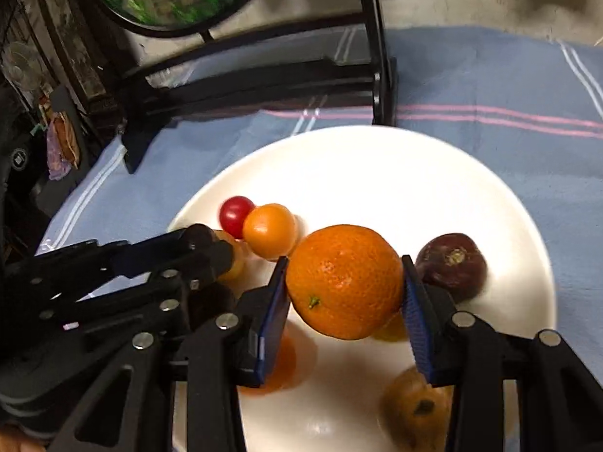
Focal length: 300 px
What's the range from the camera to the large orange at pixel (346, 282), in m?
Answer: 0.091
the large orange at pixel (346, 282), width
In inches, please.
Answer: 1.6
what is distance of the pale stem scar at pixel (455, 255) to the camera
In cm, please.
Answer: 15.1
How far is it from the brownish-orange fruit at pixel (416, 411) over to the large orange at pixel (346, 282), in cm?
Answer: 7.1
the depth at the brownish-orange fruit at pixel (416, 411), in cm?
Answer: 9.8
